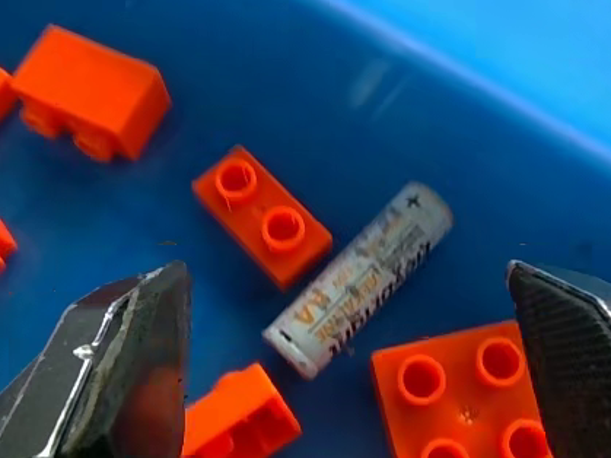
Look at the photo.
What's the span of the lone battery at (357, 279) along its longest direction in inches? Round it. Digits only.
2
